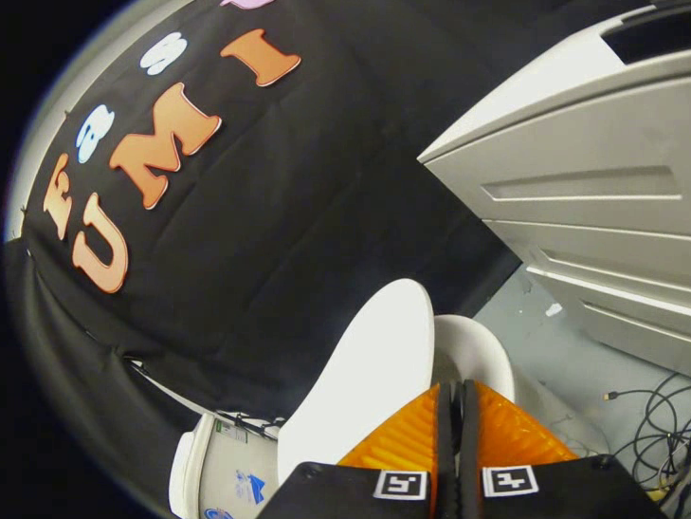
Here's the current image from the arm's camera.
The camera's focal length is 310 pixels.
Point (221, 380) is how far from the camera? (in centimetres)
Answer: about 123.1 centimeters
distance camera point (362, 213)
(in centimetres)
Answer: about 111.5 centimeters
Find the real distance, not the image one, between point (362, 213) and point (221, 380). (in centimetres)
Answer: about 107.5 centimeters
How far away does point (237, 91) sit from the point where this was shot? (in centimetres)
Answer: about 94.1 centimeters
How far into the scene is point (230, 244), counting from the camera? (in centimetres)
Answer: about 108.4 centimeters
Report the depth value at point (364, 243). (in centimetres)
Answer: about 114.7 centimeters
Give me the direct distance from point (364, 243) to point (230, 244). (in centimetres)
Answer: about 51.3 centimeters
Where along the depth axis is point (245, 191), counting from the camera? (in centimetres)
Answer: about 104.5 centimeters
